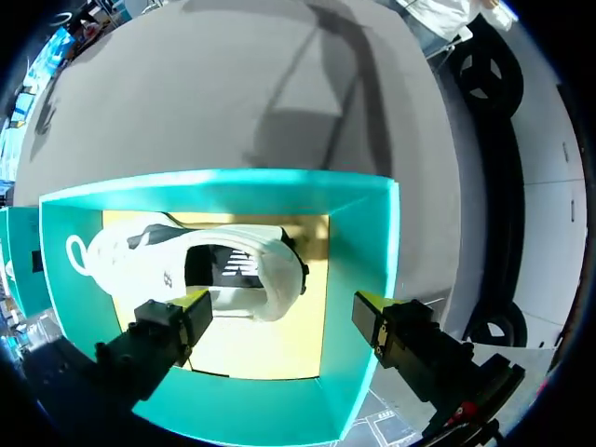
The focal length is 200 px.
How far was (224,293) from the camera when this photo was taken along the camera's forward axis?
0.188 metres

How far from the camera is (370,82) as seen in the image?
0.824 feet

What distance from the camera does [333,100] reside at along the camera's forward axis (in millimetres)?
246

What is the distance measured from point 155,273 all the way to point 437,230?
15.29 inches

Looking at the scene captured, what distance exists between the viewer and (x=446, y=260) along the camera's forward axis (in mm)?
277

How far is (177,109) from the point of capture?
22.4 cm

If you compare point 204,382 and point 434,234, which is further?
point 434,234

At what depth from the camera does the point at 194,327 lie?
0.249ft

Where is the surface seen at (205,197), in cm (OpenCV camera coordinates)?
(-6.5, -1.9, 13.9)

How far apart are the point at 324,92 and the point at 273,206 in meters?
0.199

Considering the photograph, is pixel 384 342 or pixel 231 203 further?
pixel 231 203

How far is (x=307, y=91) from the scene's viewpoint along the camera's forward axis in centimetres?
24.2

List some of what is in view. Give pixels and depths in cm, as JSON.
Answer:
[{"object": "dark letter logo", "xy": [239, 271], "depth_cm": 19.7}, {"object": "shoebox", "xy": [372, 243], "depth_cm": 13.5}, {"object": "white shoe", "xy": [140, 256], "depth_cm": 13.6}]

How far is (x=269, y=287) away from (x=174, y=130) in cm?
25.4

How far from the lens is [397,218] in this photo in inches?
4.42

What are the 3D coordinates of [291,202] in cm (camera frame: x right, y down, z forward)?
(0.0, -1.7, 16.3)

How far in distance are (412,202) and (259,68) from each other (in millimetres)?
315

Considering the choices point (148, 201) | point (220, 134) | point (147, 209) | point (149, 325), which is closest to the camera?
point (149, 325)
